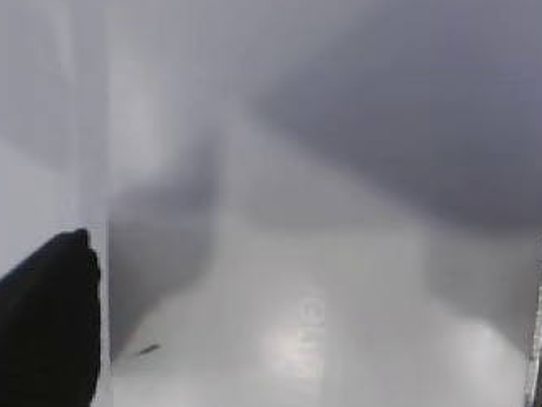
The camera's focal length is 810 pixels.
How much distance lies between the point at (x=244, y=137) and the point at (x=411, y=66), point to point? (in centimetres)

2.6

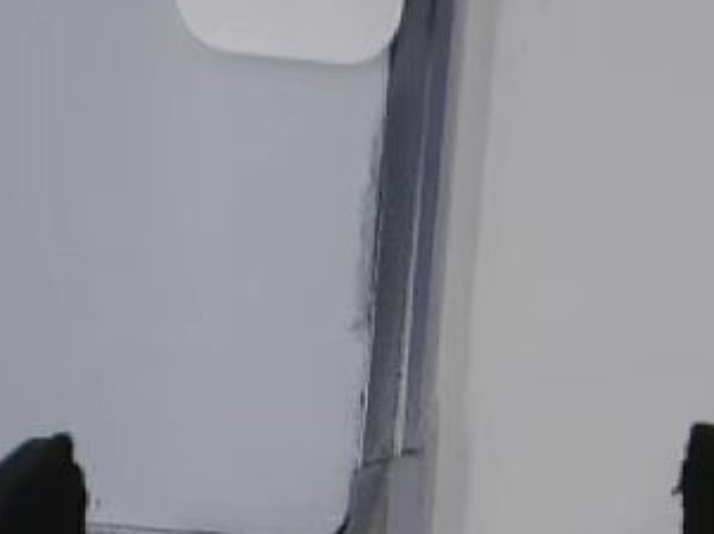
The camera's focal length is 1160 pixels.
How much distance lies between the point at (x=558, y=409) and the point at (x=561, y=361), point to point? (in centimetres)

1.4

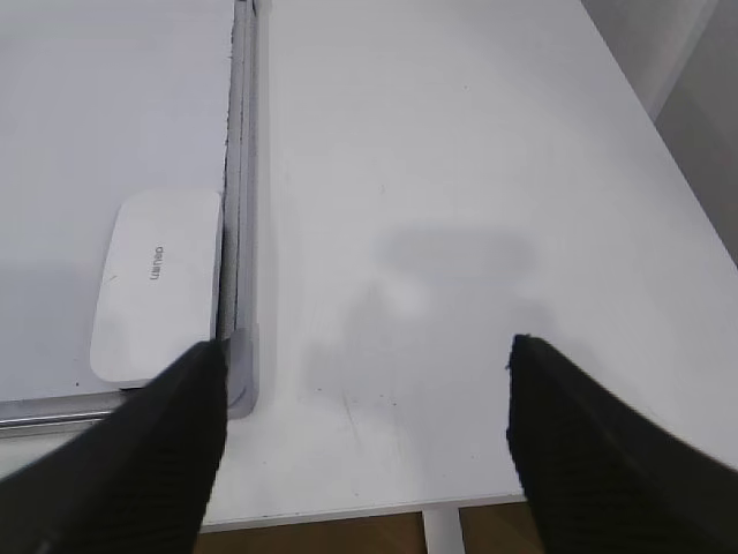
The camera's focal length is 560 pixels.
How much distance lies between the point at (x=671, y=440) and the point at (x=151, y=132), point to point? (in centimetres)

42.6

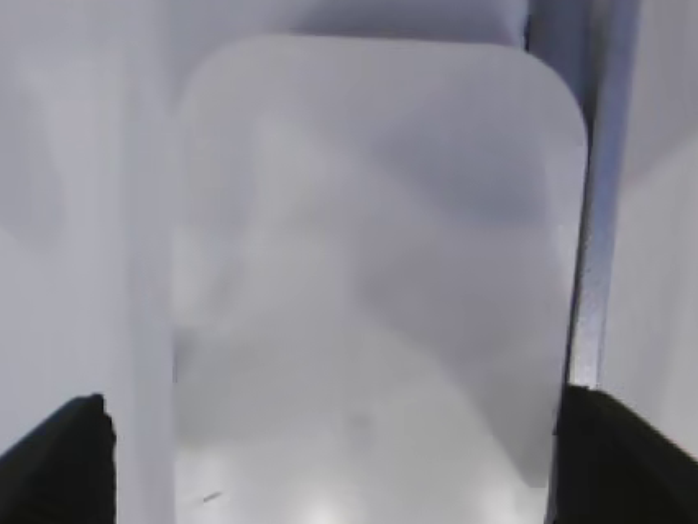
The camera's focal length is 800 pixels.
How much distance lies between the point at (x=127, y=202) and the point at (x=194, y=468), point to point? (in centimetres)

5.6

